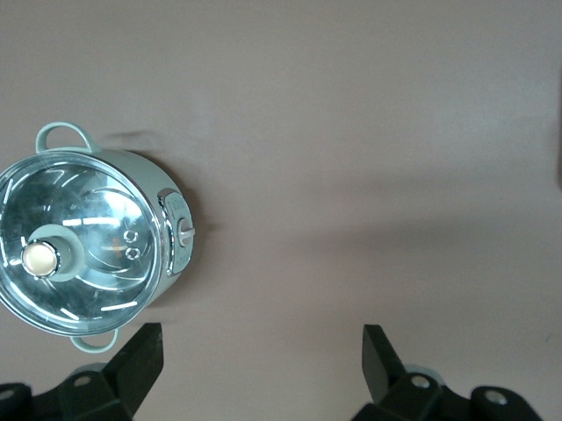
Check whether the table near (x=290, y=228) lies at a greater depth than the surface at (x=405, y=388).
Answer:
yes
